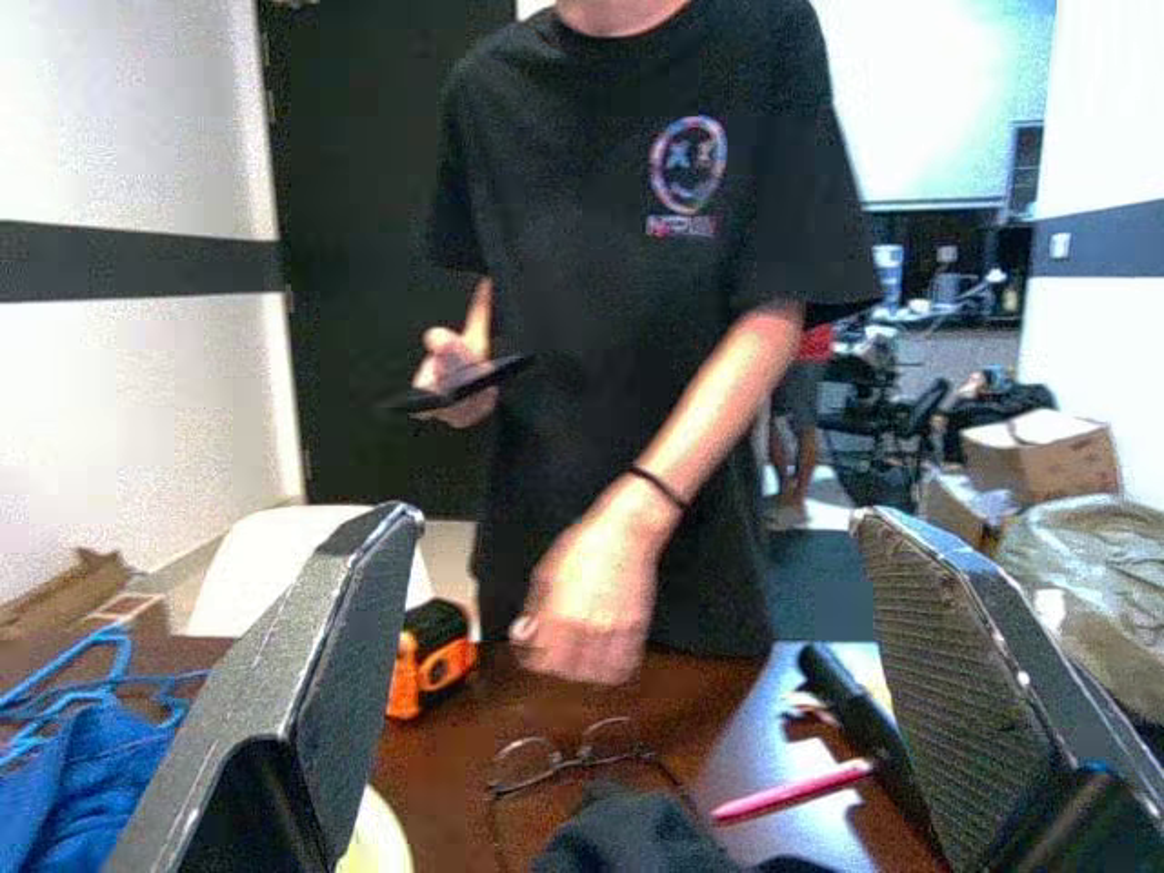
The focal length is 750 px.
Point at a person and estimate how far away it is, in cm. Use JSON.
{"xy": [662, 271], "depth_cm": 70.8}
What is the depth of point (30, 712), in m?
0.68
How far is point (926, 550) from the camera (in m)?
0.10
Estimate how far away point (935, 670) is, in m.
0.09
